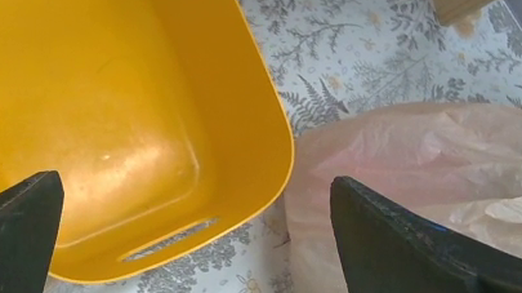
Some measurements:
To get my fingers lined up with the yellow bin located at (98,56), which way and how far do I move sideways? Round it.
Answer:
left by 9 cm
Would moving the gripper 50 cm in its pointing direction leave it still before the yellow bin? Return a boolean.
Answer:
false
